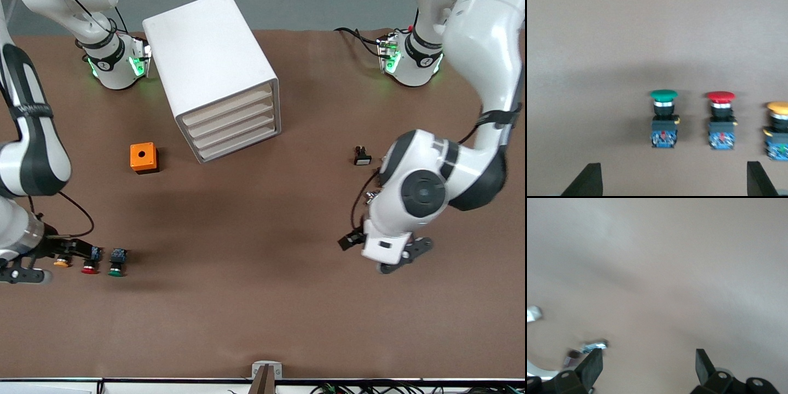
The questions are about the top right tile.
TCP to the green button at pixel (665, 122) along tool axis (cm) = 17
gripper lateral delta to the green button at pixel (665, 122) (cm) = left 2
